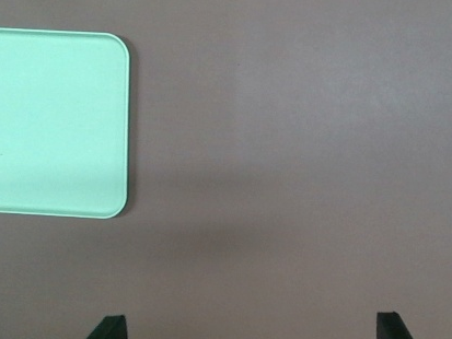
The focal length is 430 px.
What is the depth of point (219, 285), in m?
0.63
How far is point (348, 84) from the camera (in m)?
0.60
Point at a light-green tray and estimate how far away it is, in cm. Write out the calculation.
Location: (29, 106)
Endpoints: (22, 212), (31, 31)
Apparent span = sqrt((31 - 22)^2 + (212 - 31)^2) = 181 px
Actual span ≈ 26.4 cm
Depth = focal length * actual span / apparent span = 430 * 26.4 / 181 = 62.7 cm
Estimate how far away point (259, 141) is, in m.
0.61
